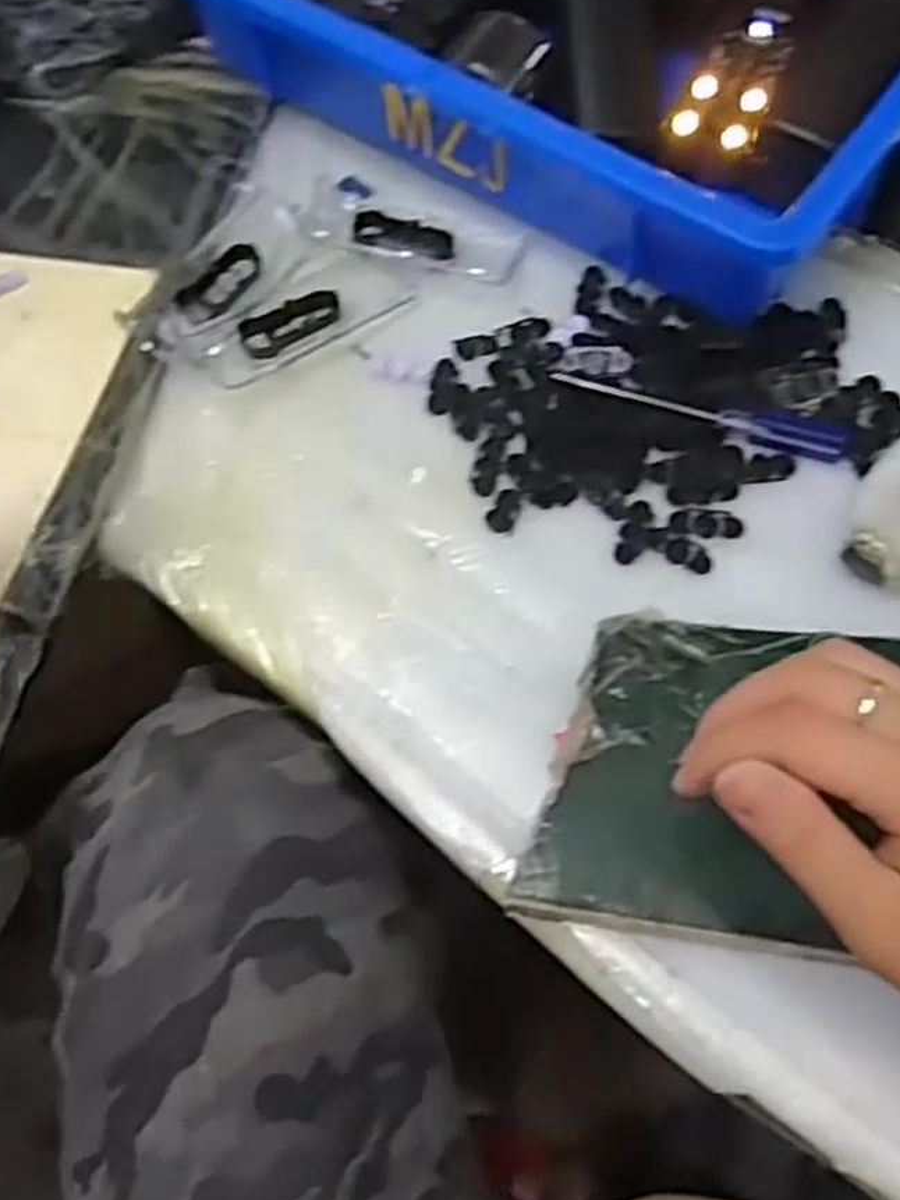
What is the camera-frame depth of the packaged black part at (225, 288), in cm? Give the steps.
Edge pixels: (294, 208), (158, 349)
Actual span parallel to the image plane ≈ 9.3 cm
Span in pixels = √((294 - 158)² + (349 - 208)²) = 196 px
Focal length ≈ 1020 px
Distance = focal length × actual span / span in pixels = 1020 × 9.3 / 196 = 48.4 cm
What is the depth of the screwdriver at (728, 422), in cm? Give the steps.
Edge pixels: (555, 371), (852, 459)
Actual span parallel to the image plane ≈ 13.1 cm
Span in pixels = √((852 - 555)² + (459 - 371)²) = 310 px
Distance = focal length × actual span / span in pixels = 1020 × 13.1 / 310 = 43.1 cm
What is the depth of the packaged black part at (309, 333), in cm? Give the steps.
Edge pixels: (209, 368), (393, 280)
Actual span parallel to the image plane ≈ 9.4 cm
Span in pixels = √((393 - 209)² + (368 - 280)²) = 204 px
Distance = focal length × actual span / span in pixels = 1020 × 9.4 / 204 = 47.0 cm
